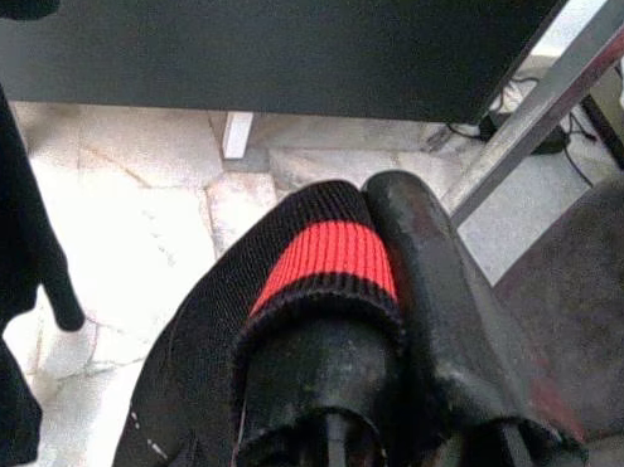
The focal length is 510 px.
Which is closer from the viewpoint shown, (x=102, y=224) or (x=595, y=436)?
(x=595, y=436)

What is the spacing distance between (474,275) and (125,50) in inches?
25.02

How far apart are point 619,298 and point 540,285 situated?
91mm

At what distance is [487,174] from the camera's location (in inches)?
14.66

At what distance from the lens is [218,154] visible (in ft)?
3.134

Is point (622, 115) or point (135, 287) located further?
point (622, 115)

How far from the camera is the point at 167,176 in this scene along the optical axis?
89.8 cm

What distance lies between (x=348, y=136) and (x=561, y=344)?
25.45 inches

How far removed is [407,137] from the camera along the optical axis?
110.7 cm

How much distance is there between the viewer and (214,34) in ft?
2.009

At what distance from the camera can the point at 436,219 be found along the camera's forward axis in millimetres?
77

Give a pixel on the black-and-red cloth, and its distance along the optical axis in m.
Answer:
(317, 264), 0.062 m

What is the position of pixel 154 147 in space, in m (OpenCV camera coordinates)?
(-0.289, -0.158, 0.923)

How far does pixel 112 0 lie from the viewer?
0.548 metres

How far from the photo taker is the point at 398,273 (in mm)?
65

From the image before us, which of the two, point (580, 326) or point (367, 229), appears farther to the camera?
point (580, 326)

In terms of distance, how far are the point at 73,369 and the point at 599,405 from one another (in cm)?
63.0

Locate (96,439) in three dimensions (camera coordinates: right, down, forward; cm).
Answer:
(-27.9, 26.8, 64.9)
